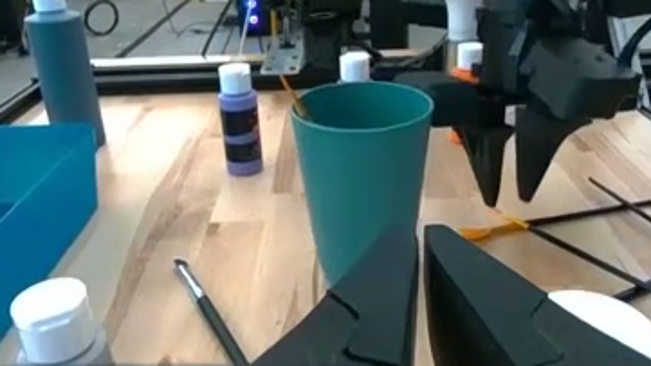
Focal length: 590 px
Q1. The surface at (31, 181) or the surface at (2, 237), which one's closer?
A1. the surface at (2, 237)

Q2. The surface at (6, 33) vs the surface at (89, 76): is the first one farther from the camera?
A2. yes

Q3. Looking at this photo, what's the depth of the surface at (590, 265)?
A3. 39.9 centimeters

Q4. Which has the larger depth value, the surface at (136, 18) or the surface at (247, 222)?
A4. the surface at (136, 18)

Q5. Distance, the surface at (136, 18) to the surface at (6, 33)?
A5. 77.1 centimeters

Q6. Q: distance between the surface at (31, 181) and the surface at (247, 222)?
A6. 19.5 centimeters

